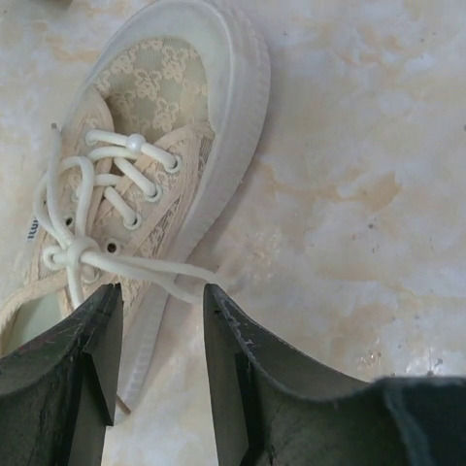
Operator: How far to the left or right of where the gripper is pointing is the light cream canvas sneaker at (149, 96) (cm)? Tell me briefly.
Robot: 0.7 cm to the left, roughly.
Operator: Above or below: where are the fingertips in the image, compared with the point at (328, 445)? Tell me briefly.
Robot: In the image, the fingertips are above the point at (328, 445).
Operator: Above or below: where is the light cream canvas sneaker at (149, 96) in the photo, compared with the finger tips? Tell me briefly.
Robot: The light cream canvas sneaker at (149, 96) appears above the finger tips in the photo.
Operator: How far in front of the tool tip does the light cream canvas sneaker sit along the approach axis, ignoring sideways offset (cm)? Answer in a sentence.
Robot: It's 11.2 cm.
